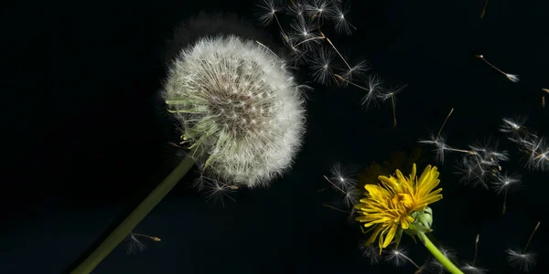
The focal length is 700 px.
Compute the depth of the yellow dandelion flower seen at 399,205 in camera coordinates. Report lengths in cm.
=> That's 20.3 centimeters.
How long is the small flying seed near flower seen at 507,75, as best you can tell? Report lengths in cm.
=> close to 1.5 centimeters
how wide the flying dandelion seed seen at 344,184 is? Report lengths in cm.
=> It's about 0.7 centimeters across.
